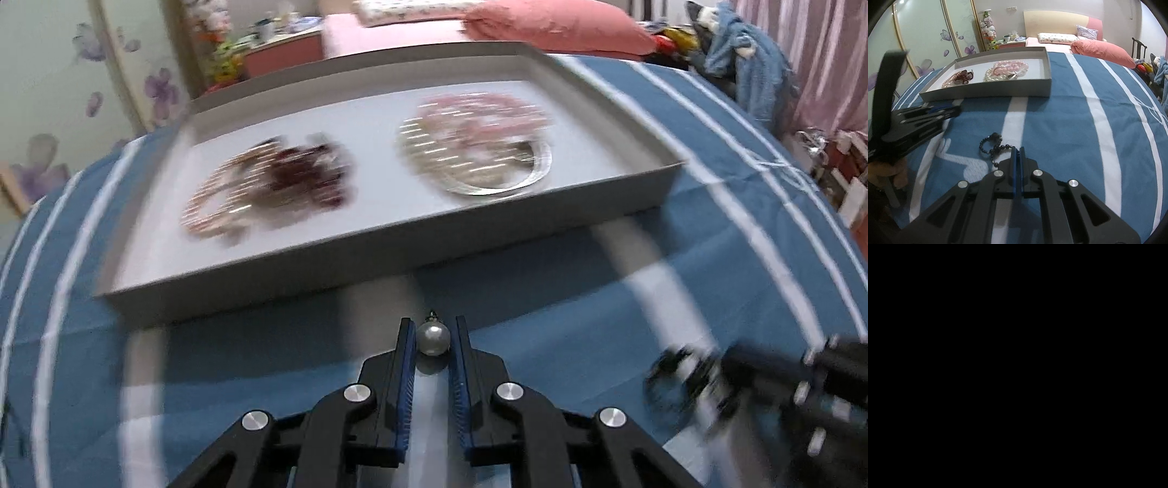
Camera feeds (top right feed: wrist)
What's the distance to the point at [952, 184] from the camera position in m? Digits only.
Answer:
0.11
Which is farther away in this picture, the point at [945, 77] or the point at [1018, 123]?
Answer:
point at [945, 77]
Give me the depth of the point at [1069, 50]. Use m. Digits only.
Answer:
1.13
In this picture, how far from the camera is the point at [1063, 131] in m? Digits only.
Answer:
0.14
How much is the distance from the point at [940, 182] to the point at [945, 77] in m? Digits only.
Answer:
0.34
0.07 metres: is the point at [940, 182] farther than that from the camera?
Answer:
yep
